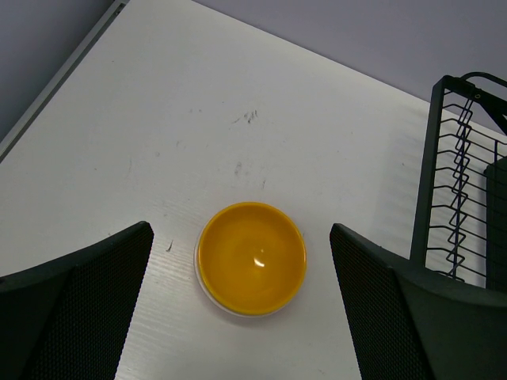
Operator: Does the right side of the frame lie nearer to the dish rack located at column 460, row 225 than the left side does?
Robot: yes
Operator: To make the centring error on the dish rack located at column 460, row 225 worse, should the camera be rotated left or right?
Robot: left
